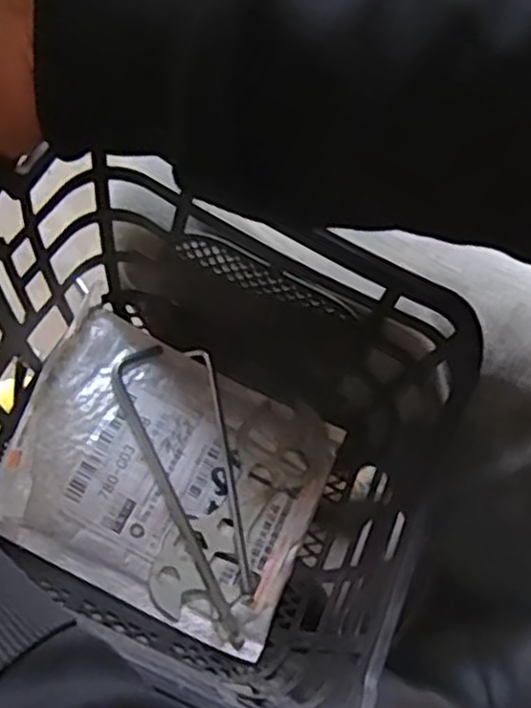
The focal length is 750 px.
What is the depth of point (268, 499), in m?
0.377
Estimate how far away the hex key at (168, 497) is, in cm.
37.6
